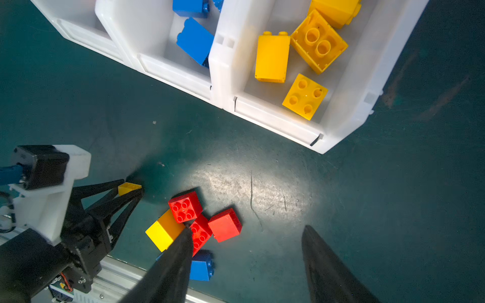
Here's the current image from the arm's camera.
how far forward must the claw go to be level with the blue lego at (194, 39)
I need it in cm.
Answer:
About 15.2 centimetres.
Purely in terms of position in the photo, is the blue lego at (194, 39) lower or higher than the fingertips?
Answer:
Higher.
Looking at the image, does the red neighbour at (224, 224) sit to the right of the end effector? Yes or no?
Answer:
No.
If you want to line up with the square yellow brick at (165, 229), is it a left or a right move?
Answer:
Left.
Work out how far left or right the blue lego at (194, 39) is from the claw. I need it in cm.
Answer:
Left: 5.3 centimetres.
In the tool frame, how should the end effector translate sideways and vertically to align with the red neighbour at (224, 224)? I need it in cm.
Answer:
Left: 2.5 centimetres; down: 11.3 centimetres.
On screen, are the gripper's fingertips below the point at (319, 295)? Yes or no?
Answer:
No.
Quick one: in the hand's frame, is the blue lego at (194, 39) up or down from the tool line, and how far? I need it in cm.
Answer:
Up: 10.3 centimetres.
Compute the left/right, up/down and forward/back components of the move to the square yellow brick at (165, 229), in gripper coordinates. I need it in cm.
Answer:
Left: 11.2 centimetres; down: 12.4 centimetres; forward: 10.7 centimetres.
